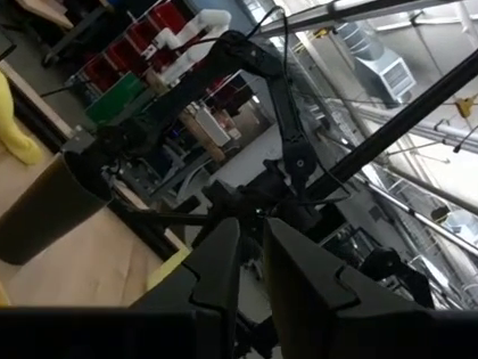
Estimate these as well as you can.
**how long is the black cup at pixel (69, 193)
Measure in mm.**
About 144 mm.

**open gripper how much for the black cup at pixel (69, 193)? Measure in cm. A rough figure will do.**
About 6 cm.

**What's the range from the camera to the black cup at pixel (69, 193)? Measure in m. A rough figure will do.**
About 0.39 m.

